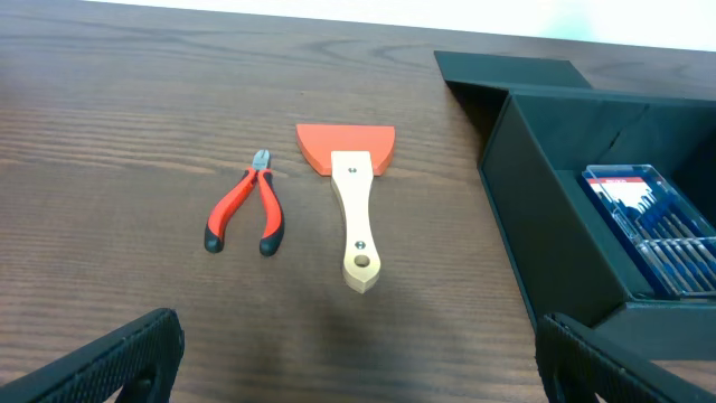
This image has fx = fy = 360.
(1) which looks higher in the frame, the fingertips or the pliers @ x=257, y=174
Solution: The pliers @ x=257, y=174
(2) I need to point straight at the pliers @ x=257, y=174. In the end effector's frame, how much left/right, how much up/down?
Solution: 85 millimeters to the left and 38 millimeters down
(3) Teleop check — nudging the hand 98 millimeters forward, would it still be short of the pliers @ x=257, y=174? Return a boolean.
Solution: True
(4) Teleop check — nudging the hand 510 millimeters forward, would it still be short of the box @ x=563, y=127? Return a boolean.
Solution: False
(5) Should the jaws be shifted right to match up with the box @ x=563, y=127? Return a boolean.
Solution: True
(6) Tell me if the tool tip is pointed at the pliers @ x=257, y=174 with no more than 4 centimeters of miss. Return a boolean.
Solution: False
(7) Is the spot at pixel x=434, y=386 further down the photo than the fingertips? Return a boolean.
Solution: True
